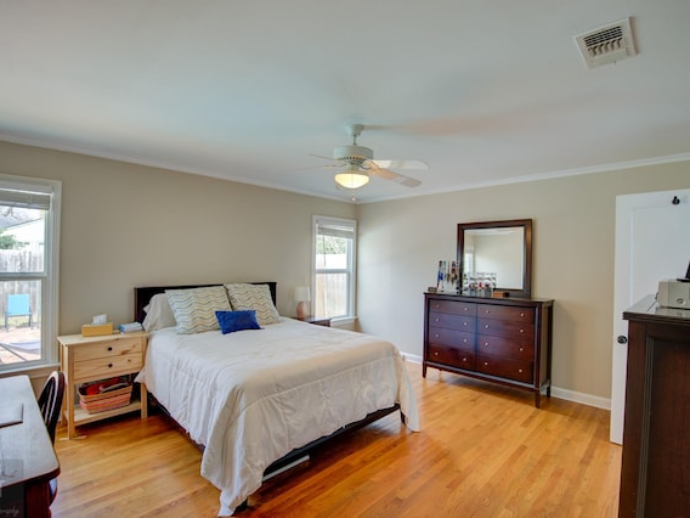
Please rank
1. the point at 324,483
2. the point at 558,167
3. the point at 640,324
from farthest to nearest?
1. the point at 558,167
2. the point at 324,483
3. the point at 640,324

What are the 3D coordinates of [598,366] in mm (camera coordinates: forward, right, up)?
(3720, 2572, -1094)

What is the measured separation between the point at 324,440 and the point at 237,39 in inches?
97.5

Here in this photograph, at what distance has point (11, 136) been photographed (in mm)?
2977

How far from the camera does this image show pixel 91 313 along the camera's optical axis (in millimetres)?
3403

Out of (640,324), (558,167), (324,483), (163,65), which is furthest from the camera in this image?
(558,167)

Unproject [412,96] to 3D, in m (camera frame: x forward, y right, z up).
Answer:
(2.19, 0.40, 0.97)

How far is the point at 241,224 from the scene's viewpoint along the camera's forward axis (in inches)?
179

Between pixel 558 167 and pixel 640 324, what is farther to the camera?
pixel 558 167

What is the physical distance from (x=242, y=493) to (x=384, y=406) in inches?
52.4

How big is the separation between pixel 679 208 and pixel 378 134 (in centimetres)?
240

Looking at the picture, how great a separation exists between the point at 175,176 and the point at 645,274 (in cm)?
450

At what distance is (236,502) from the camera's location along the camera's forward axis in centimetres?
204

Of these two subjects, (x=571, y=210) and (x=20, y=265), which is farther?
(x=571, y=210)

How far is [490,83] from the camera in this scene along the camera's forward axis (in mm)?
2011

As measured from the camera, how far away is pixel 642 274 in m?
2.97

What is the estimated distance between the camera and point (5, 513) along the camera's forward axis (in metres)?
1.02

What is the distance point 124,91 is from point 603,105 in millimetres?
2911

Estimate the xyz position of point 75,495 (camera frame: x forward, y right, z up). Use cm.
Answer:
(220, -163, -143)

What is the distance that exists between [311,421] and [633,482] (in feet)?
5.92

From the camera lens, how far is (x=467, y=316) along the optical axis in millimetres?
4184

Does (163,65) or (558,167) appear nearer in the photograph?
(163,65)

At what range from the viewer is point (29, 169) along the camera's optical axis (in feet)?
10.2
